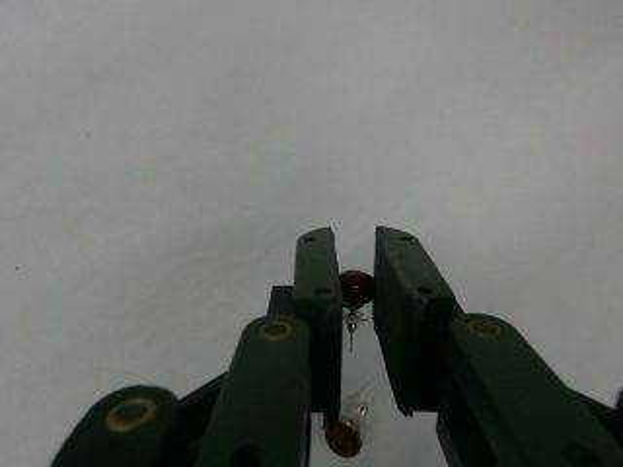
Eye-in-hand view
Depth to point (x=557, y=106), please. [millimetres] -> 141 mm
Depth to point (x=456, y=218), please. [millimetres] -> 139 mm
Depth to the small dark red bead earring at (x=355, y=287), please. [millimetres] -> 99 mm
